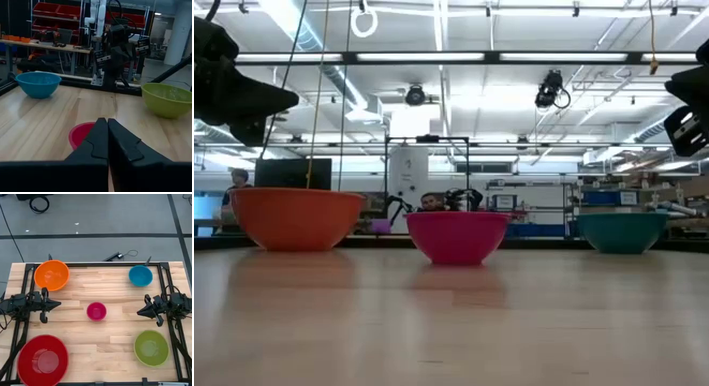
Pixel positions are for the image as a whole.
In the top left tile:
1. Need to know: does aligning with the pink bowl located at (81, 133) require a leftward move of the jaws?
yep
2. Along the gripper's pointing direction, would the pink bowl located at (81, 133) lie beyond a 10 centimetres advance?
yep
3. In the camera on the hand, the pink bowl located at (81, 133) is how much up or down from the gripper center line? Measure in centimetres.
down by 13.7 centimetres
